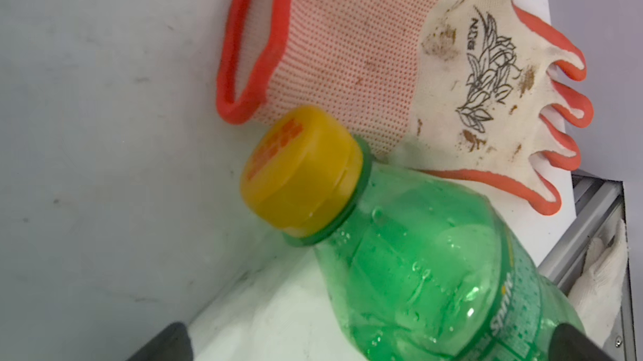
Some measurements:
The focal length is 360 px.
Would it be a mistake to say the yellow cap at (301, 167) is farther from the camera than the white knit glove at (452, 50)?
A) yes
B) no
A) yes
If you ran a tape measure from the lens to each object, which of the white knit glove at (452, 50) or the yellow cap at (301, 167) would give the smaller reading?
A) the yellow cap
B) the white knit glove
A) the yellow cap
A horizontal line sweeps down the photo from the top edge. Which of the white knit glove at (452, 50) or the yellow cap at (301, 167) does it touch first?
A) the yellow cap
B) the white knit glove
B) the white knit glove
